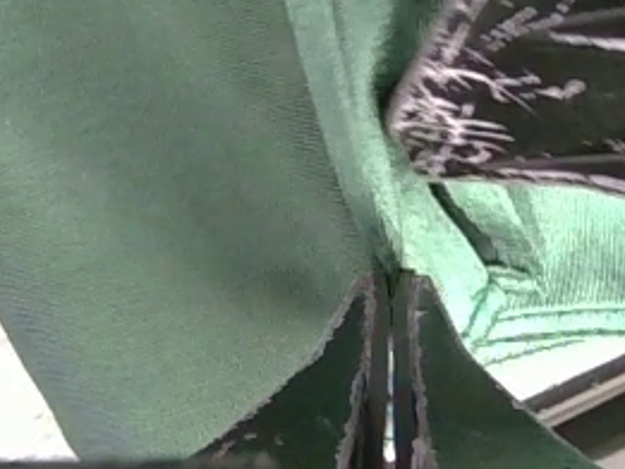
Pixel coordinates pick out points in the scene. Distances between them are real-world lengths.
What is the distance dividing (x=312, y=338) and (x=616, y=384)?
0.072m

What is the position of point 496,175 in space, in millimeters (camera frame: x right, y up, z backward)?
(26, 8, -129)

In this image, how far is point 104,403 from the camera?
17.3 cm

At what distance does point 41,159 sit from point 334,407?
0.253 ft

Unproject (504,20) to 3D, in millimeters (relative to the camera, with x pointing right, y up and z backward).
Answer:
(22, 25, -106)

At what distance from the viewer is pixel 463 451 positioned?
0.083 meters

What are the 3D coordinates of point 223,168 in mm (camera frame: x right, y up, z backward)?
(-14, 11, -157)

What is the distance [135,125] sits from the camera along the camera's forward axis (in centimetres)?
15.1

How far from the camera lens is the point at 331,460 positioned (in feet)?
0.269

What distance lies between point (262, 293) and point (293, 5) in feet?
0.169

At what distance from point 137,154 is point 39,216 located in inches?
0.74

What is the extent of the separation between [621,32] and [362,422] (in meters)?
0.050

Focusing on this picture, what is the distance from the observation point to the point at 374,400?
0.101 metres

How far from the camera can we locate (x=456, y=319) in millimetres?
169

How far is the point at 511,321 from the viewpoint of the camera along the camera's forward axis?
171 millimetres

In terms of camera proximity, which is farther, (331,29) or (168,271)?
(168,271)

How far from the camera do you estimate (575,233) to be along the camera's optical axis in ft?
0.541

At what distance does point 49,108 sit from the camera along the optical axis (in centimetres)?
14.8

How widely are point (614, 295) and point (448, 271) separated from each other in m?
0.031
